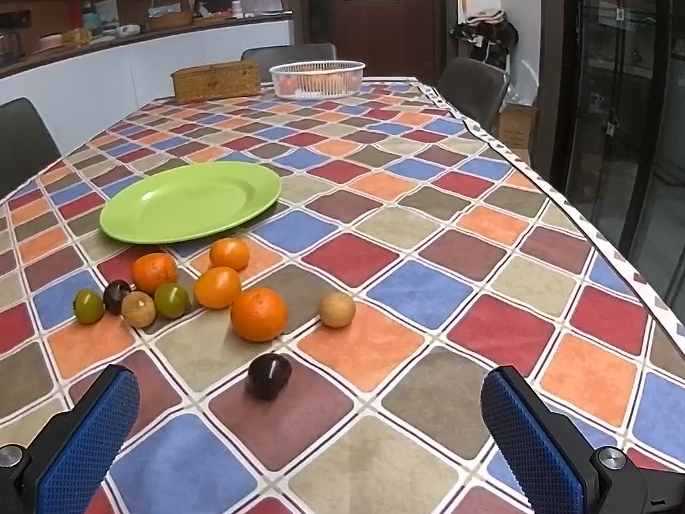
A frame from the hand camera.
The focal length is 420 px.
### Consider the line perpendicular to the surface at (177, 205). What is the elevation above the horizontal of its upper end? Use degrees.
Approximately 88 degrees

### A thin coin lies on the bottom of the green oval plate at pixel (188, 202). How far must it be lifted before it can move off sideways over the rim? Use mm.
Approximately 15 millimetres

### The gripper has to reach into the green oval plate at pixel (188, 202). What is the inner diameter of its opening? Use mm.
Approximately 191 millimetres

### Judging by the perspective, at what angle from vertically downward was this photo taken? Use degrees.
Approximately 57 degrees

